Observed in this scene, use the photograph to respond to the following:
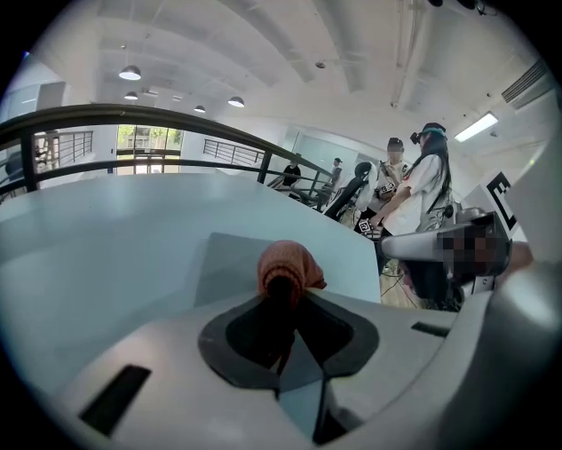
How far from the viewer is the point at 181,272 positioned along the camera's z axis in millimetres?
147

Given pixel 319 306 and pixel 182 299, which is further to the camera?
pixel 182 299

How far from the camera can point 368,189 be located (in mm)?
968

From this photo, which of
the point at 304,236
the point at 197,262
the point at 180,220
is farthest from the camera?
the point at 304,236

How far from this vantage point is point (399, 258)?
0.115 metres

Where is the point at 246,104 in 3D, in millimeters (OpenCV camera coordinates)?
(-1438, -4950, 4230)

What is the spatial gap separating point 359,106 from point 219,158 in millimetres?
6162

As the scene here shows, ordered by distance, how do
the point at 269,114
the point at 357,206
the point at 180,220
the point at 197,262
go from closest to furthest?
the point at 197,262 → the point at 180,220 → the point at 357,206 → the point at 269,114

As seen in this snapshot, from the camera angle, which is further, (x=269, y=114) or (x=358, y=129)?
(x=269, y=114)

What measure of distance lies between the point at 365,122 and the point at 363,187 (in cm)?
351.7

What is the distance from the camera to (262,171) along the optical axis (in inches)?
42.89

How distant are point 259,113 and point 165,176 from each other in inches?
219.12

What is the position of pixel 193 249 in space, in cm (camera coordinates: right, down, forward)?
(-13.6, 3.9, 18.5)

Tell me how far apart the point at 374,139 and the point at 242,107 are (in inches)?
201.83

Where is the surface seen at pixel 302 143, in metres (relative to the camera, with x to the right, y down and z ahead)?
(0.929, -3.578, 5.236)

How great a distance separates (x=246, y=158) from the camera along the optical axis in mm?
5214

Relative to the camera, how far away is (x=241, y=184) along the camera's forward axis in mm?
625

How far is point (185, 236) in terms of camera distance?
0.665 ft

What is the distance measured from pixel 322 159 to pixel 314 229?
18.455ft

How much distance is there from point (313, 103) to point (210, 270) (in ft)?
16.733

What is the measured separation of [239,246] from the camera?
228mm

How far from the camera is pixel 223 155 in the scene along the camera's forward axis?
573.1 cm
